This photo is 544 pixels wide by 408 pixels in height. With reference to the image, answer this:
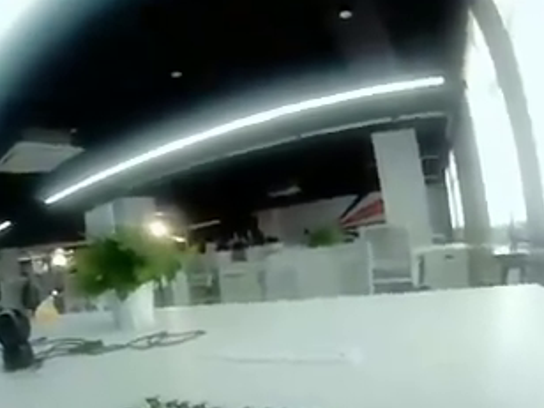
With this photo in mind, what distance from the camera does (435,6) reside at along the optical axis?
9.354 feet

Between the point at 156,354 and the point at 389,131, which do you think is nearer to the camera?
the point at 156,354

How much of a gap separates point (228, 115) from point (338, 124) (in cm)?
142.1

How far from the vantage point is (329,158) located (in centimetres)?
553.8

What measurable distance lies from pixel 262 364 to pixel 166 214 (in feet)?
17.05

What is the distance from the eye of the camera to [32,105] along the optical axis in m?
3.10

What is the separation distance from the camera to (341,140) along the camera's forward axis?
548.1 centimetres

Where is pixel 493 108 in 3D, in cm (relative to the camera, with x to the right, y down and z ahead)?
(198.2, -98.2, 290.7)

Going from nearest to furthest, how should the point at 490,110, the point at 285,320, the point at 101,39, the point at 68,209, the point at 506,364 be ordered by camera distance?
1. the point at 506,364
2. the point at 285,320
3. the point at 101,39
4. the point at 490,110
5. the point at 68,209

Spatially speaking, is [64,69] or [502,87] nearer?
[502,87]

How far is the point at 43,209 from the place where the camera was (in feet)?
17.26

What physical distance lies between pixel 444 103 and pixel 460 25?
5.164 ft

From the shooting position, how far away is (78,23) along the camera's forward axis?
7.771ft

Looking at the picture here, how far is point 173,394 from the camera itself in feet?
1.48

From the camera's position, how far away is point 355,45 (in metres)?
3.41

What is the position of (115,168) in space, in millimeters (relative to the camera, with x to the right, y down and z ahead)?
(-2068, -554, 4734)

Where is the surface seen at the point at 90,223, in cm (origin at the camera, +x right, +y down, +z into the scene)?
(-290.7, 20.4, 556.0)

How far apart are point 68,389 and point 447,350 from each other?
0.61 metres

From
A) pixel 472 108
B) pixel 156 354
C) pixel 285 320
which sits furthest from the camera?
pixel 472 108

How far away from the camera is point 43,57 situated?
255.4 cm

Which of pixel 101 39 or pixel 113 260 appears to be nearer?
pixel 113 260

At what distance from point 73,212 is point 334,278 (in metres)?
5.26

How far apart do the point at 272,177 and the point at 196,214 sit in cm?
124.9
